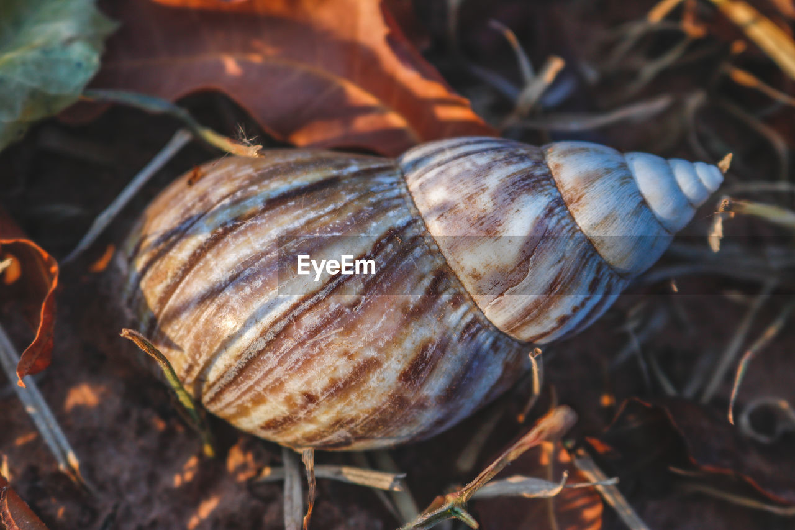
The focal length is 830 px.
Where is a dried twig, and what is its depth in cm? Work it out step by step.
Location: (176, 114)
Opposite edges: (87, 90), (261, 155)
Span in the image = √((261 − 87)² + (155 − 90)²) = 186 px
Real span ≈ 2.8 cm
Distance = focal length × real span ÷ span in the image = 830 × 2.8 ÷ 186 = 12.5 cm
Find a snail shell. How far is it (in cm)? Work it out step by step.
Location: (422, 295)
Opposite edges: (140, 328), (717, 186)
Span in the image = √((717 − 140)² + (328 − 186)²) = 594 px
Real span ≈ 7.9 cm
Distance = focal length × real span ÷ span in the image = 830 × 7.9 ÷ 594 = 11.0 cm
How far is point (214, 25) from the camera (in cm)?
12.9
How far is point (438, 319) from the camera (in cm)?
10.9
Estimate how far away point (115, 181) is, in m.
0.138
